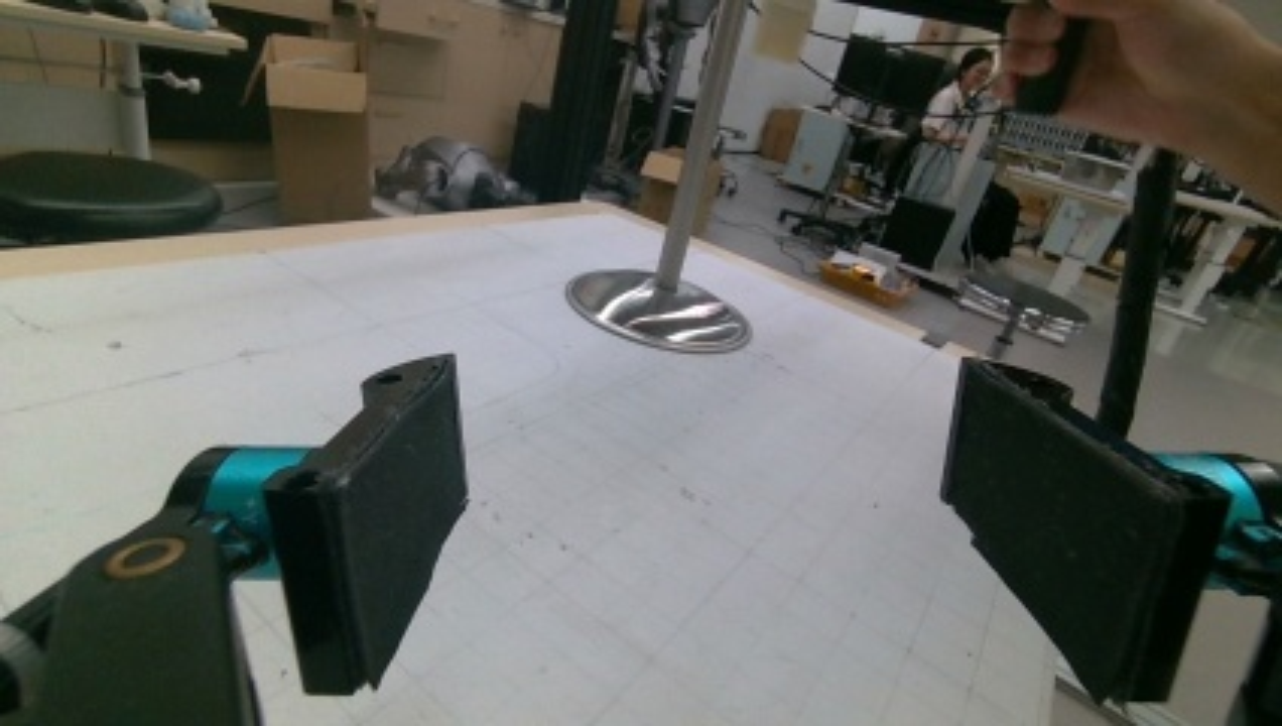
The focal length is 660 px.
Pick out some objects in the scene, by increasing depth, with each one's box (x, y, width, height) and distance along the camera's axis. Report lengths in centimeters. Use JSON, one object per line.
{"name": "white desk", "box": [0, 206, 1055, 520], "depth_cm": 29.2}
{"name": "silver metal stand", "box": [565, 0, 185, 354], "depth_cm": 48.3}
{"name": "office chair", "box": [0, 151, 224, 94], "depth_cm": 90.8}
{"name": "cardboard box", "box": [245, 36, 127, 188], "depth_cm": 181.5}
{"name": "cardboard box", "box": [638, 148, 85, 88], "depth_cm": 277.6}
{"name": "white desk", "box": [780, 106, 127, 88], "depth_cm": 364.3}
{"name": "cardboard box", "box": [759, 109, 42, 54], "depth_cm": 418.6}

